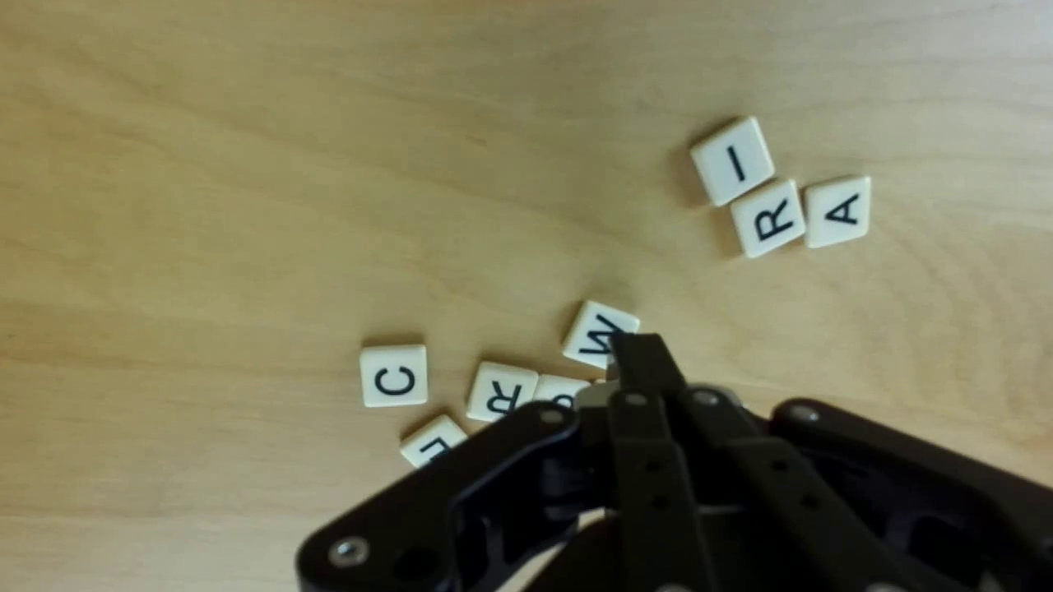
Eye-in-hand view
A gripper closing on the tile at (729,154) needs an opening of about 2 cm.
